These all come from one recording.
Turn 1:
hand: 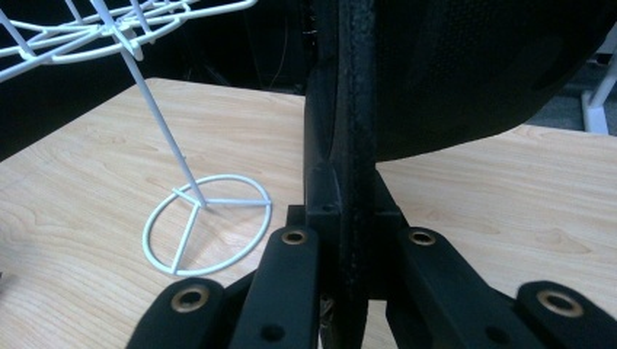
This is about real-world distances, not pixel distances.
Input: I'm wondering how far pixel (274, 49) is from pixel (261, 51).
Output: 2.8 inches
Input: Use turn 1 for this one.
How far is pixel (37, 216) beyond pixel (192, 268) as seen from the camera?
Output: 3.3 inches
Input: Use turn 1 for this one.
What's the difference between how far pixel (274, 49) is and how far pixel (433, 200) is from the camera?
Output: 50.3 inches
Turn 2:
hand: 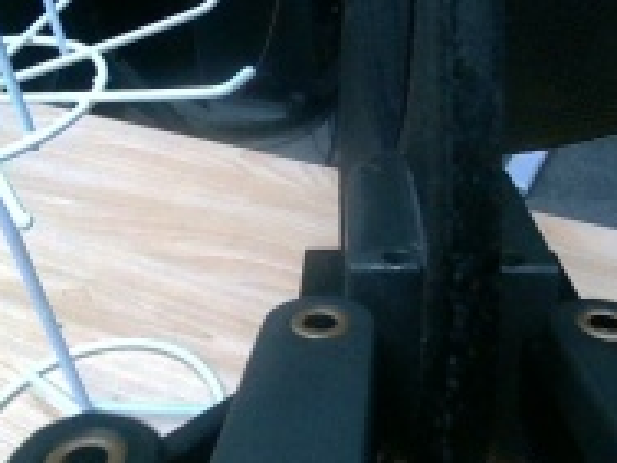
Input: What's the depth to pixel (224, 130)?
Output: 68.9 inches
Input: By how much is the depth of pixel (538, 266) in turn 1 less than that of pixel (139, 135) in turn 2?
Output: 14.4 inches
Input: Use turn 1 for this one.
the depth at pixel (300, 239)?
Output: 3.0 inches
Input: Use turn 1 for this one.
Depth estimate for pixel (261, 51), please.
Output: 63.6 inches
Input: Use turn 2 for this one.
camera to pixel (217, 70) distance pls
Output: 69.7 inches
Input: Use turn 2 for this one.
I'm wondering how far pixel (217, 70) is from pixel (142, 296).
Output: 54.6 inches
